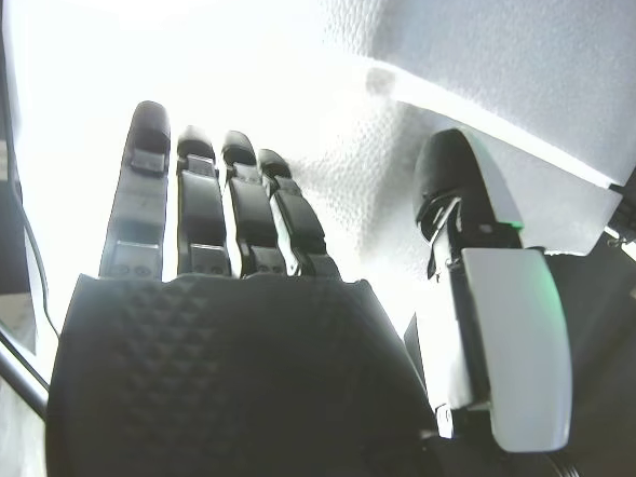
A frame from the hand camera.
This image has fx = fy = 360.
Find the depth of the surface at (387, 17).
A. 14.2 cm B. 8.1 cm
A
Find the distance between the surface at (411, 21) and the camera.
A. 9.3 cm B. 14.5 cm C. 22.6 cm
B
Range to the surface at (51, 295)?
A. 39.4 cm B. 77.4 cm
A
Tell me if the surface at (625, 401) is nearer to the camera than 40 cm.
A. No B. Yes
A
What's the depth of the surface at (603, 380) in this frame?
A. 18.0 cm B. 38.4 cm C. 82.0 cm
C
